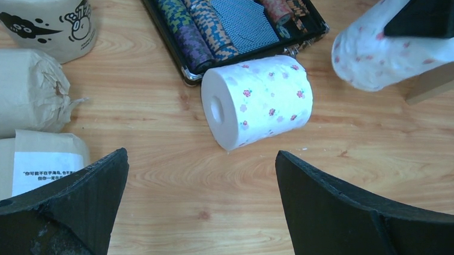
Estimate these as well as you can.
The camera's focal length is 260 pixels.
Input: If the arms must not cross, with one working from the image's left and the other from its right, which object goes to the right arm, the white roll near 256,92 or the labelled roll near 7,85?
a. the white roll b. the labelled roll
Output: a.
Input: A person stands in front of the camera, facing it. Which of their hands, left or right, is farther from the printed tan roll near 18,163?
a. left b. right
Output: a.
Input: In image terms, which way, right or left, should the gripper shift to go from the labelled roll near 7,85 over to the white roll near 256,92?
a. right b. left
Output: a.
